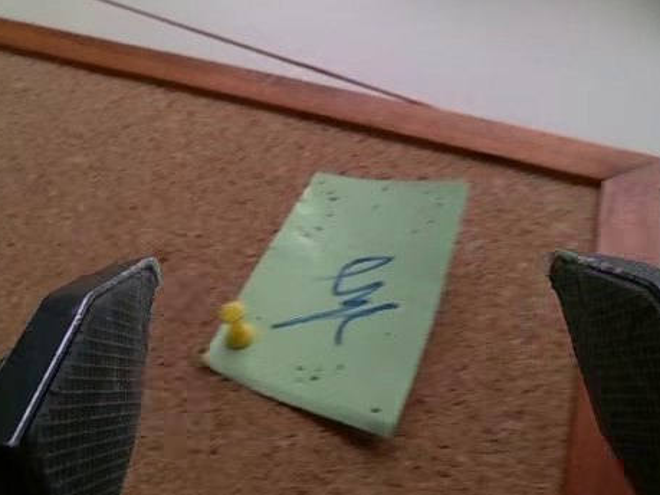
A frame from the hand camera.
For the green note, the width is 0.052 m.
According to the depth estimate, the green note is 0.161 m from the camera.
